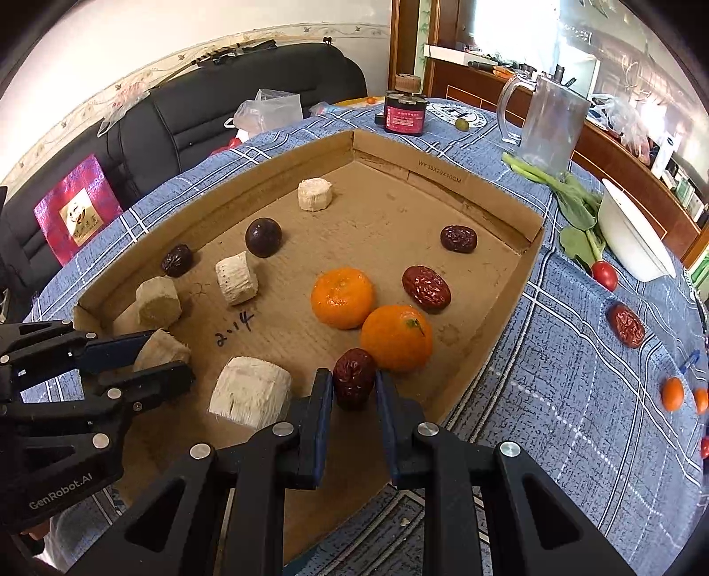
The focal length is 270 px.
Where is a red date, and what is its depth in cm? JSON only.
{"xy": [422, 282], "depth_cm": 15.3}
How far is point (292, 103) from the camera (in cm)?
61.9
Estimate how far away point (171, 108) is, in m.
0.61
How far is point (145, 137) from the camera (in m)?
0.61
